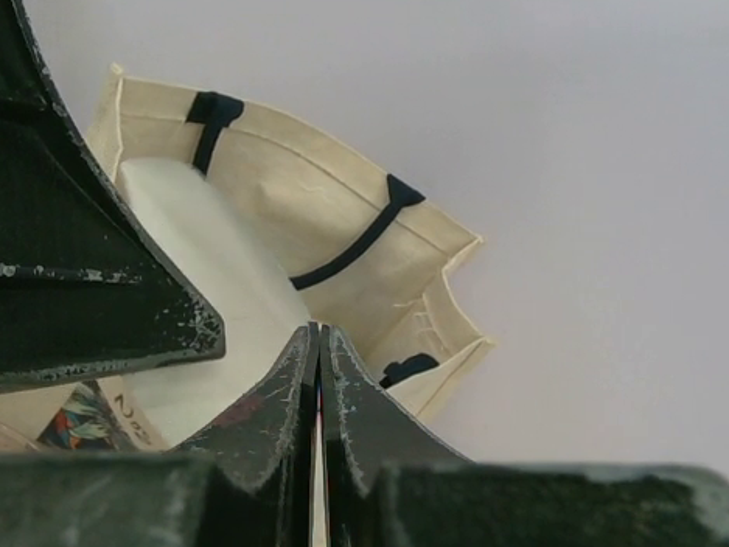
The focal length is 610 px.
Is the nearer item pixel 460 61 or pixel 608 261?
pixel 460 61

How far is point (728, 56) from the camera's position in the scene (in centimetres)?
42.7

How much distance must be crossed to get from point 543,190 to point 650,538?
1.646 feet

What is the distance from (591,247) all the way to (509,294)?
8.4cm

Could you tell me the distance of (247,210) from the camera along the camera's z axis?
0.522 metres

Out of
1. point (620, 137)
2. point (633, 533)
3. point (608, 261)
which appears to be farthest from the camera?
point (608, 261)

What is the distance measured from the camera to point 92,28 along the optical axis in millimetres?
564

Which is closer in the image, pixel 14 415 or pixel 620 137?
pixel 14 415

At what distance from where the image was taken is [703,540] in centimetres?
3.3

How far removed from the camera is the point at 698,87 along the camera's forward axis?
44.1cm

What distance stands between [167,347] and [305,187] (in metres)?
0.359

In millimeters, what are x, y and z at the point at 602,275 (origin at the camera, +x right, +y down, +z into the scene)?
(203, 2, 530)

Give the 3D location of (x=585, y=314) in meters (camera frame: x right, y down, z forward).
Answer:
(0.196, 0.036, 0.553)

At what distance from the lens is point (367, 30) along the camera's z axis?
1.607ft

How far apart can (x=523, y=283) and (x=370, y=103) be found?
0.210m

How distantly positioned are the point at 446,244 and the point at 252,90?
8.86 inches

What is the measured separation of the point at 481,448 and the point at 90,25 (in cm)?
58.3

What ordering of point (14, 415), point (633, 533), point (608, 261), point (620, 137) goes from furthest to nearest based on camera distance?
point (608, 261)
point (620, 137)
point (14, 415)
point (633, 533)

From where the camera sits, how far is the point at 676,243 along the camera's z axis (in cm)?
49.9

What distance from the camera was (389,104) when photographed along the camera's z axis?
514 millimetres

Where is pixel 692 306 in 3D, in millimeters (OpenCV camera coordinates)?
(273, 28, 520)

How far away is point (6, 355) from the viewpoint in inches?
4.96

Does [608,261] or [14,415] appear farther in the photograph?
[608,261]
